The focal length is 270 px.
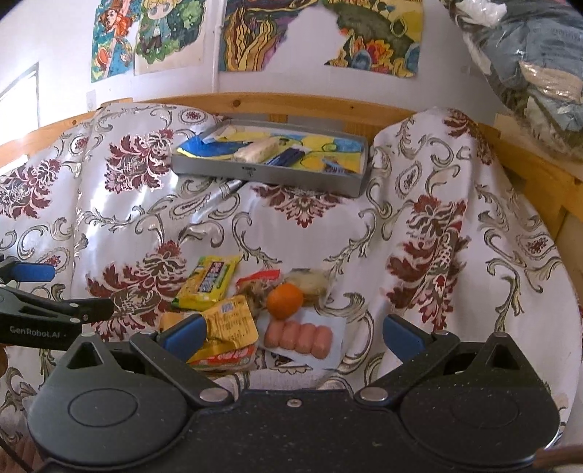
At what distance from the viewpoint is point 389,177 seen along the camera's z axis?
42.2cm

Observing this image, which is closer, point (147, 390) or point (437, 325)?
point (147, 390)

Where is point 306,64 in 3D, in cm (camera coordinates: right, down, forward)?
(2.8, -47.6, 58.1)

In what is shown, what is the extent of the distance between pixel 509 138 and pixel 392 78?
328mm

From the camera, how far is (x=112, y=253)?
335 millimetres

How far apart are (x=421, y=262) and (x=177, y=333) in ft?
0.857

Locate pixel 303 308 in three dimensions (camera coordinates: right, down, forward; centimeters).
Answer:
(0.9, 6.1, 28.1)

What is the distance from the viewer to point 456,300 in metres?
0.227

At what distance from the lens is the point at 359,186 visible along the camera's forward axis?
0.399 meters

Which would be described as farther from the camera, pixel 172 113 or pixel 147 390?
pixel 172 113

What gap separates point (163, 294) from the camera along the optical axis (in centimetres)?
29.1

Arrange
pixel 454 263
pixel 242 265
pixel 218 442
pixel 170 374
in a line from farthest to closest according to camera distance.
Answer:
1. pixel 242 265
2. pixel 454 263
3. pixel 170 374
4. pixel 218 442

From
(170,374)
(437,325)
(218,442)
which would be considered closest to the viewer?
(218,442)

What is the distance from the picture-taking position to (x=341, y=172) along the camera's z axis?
0.412 m

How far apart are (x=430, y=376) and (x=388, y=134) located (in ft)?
1.720

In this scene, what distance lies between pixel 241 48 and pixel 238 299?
2.200 ft

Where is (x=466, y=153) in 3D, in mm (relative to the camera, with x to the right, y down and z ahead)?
(251, -142, 323)

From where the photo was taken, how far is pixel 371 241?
354 millimetres

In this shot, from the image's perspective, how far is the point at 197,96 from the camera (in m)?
0.599

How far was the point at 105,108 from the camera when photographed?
19.01 inches

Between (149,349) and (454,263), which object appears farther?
(454,263)

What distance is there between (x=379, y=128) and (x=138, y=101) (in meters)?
0.738

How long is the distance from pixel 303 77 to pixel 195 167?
1.274ft
